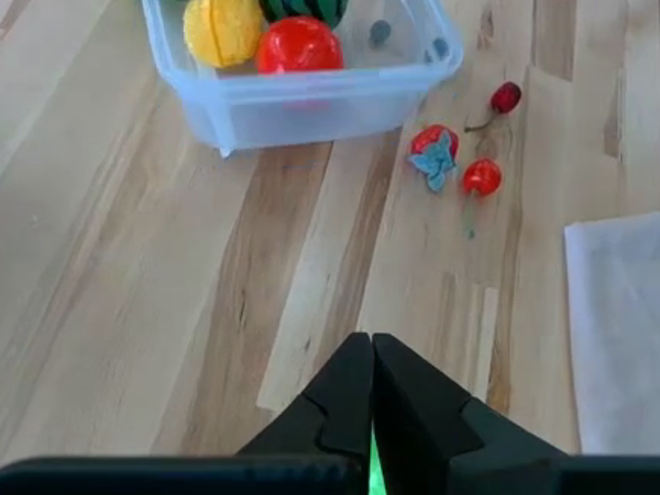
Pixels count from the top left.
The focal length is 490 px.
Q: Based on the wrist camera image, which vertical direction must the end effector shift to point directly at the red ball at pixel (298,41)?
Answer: up
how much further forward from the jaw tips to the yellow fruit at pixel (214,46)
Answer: about 23.7 centimetres
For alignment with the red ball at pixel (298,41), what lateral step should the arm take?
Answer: left: 3.3 centimetres
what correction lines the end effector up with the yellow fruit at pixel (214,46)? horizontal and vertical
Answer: left: 8.6 centimetres, up: 8.4 centimetres
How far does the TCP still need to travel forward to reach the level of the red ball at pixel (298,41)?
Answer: about 23.0 centimetres
